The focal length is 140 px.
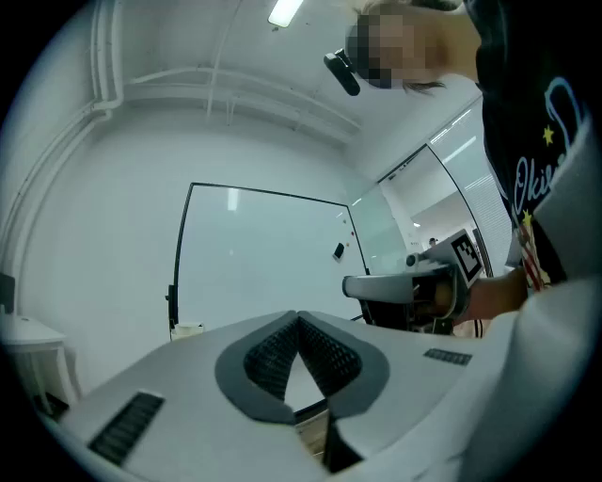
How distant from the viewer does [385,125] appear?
1.541 metres

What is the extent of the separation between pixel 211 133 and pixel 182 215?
1.268 m

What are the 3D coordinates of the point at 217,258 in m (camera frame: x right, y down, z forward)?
(-0.372, 0.080, 0.578)

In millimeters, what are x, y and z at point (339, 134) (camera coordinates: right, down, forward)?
(601, -1690, 1908)

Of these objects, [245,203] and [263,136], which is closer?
[245,203]

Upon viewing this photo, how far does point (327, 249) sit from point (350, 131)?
224.7 centimetres

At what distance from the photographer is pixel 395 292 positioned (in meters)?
0.118

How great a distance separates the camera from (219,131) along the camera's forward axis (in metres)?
1.228

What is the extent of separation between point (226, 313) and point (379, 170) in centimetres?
230.8

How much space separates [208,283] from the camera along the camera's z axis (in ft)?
1.719

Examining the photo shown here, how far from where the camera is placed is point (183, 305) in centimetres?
44.7

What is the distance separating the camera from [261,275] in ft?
2.095

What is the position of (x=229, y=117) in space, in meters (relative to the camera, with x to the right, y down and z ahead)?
(-0.843, -1.461, 1.259)

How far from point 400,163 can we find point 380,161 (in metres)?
0.300

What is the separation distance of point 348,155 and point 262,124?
147.9 cm

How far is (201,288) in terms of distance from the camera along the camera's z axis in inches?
19.88

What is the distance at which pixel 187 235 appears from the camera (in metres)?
0.546

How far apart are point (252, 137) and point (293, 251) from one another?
1.520 meters

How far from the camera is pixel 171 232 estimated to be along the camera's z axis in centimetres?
71.5

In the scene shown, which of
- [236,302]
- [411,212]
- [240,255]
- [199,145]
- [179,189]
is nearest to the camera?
[236,302]

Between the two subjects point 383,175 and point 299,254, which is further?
point 383,175

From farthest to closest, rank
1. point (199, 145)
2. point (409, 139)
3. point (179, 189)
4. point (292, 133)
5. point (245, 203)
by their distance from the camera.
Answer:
point (292, 133), point (409, 139), point (199, 145), point (179, 189), point (245, 203)

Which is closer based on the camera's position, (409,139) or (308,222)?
(308,222)
